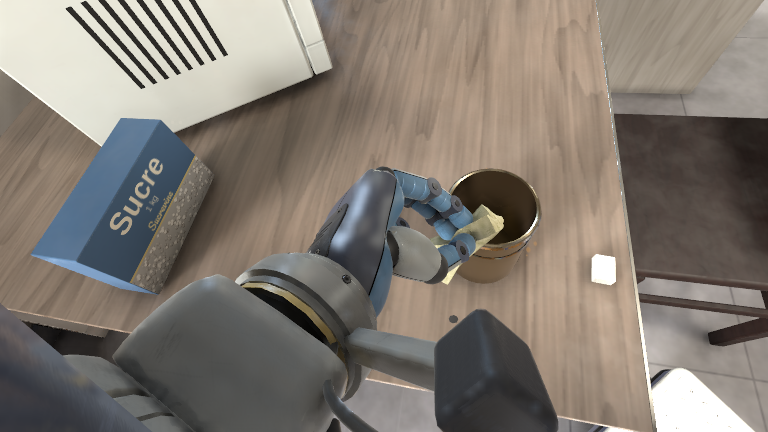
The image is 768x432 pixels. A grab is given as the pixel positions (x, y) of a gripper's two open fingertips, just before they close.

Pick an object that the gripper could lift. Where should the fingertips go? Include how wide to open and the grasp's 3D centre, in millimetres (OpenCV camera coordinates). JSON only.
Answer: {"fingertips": [[579, 267], [624, 275]], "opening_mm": 41, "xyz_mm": [218, 56, 360]}

